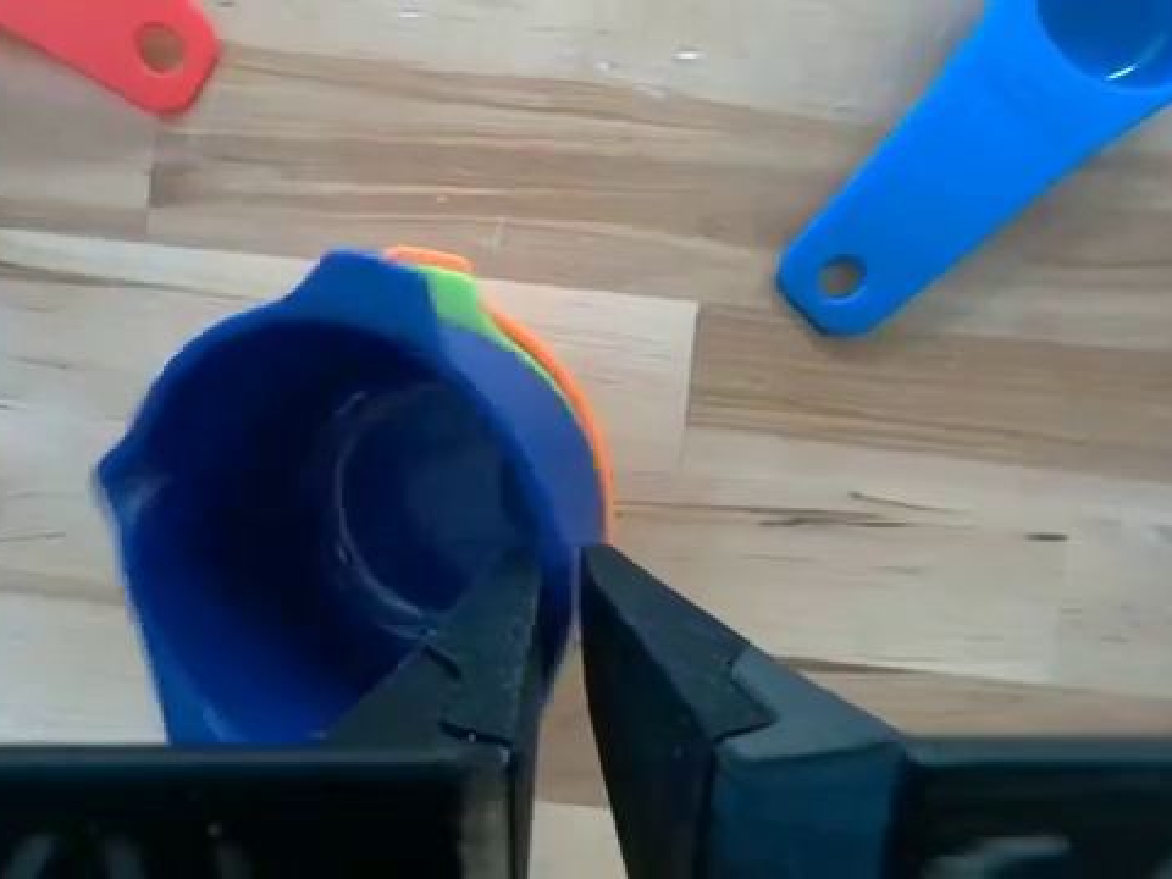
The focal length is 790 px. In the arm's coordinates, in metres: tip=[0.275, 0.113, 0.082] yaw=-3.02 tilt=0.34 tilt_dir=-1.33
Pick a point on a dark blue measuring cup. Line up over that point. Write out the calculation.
Dark blue measuring cup: pixel (347, 460)
Where the gripper would land: (546, 504)
Error right in the image ≈ -0.043 m
Error up in the image ≈ 0.013 m
Image right, in the arm's axes = (cos(yaw), sin(yaw)) = (cos(-3.02), sin(-3.02)) = (-0.993, -0.121)
Image up, in the arm's axes = (-sin(yaw), cos(yaw)) = (0.121, -0.993)
Move = error right * image right + error up * image up = -0.043 * (-0.993, -0.121) + 0.013 * (0.121, -0.993) = (0.044, -0.008) m
Target = tip + move = (0.275, 0.113) + (0.044, -0.008) = (0.319, 0.105) m
Length of the move = sqrt(0.044^2 + (-0.008)^2) = 0.045 m
Lined up before the move (within 0.02 m)? 0.045 >= 0.02, so no
